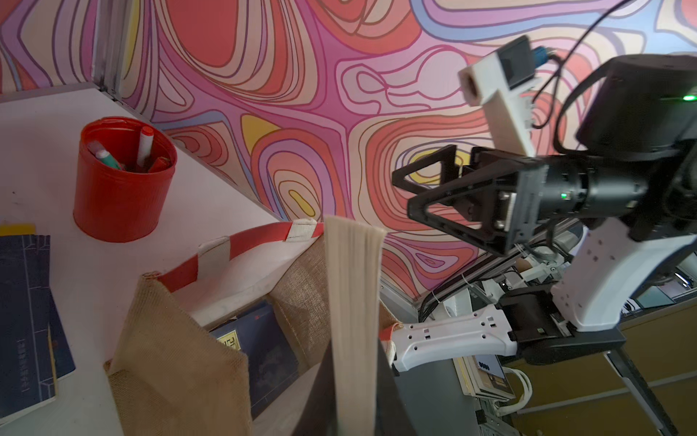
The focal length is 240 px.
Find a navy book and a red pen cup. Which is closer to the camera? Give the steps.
Navy book: at (252, 333), depth ≈ 43.8 cm
Red pen cup: at (119, 198), depth ≈ 34.2 cm
Comparison: 34.2 < 43.8
Answer: red pen cup
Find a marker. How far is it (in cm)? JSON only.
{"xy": [146, 132], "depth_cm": 37.2}
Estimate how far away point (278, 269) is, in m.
0.406
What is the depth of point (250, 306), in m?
0.468
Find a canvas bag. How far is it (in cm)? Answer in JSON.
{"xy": [177, 377], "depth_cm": 24.6}
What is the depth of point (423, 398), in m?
0.604
